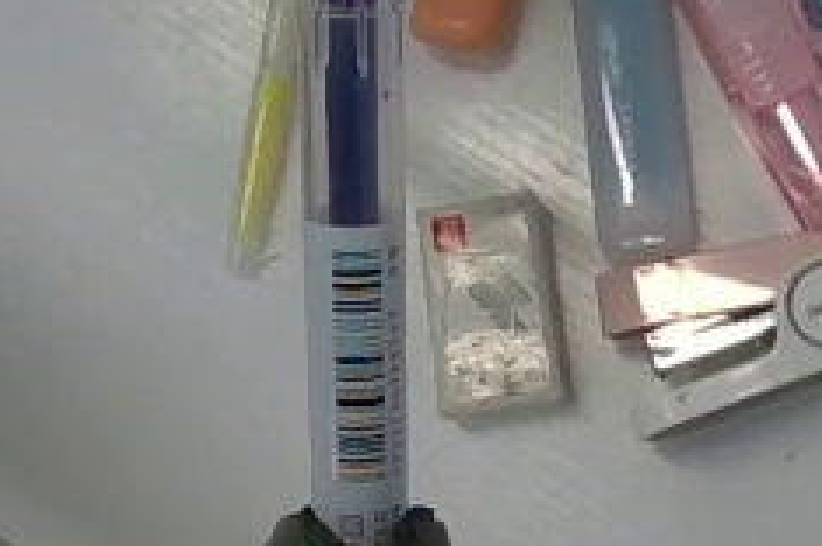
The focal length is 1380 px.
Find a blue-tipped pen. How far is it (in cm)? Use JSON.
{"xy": [362, 211], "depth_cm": 13.1}
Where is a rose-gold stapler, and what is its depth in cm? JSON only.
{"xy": [739, 309], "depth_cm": 31.9}
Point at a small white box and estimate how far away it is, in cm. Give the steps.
Position in the image: (491, 309)
Opposite edges: (481, 200), (507, 415)
Span in pixels = sqrt((507 - 481)^2 + (415 - 200)^2) = 217 px
Physical span: about 5.4 cm
Depth = focal length * physical span / span in pixels = 1380 * 5.4 / 217 = 34.3 cm
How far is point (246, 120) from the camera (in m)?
0.38
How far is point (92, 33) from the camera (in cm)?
39.5
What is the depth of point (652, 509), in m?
0.34
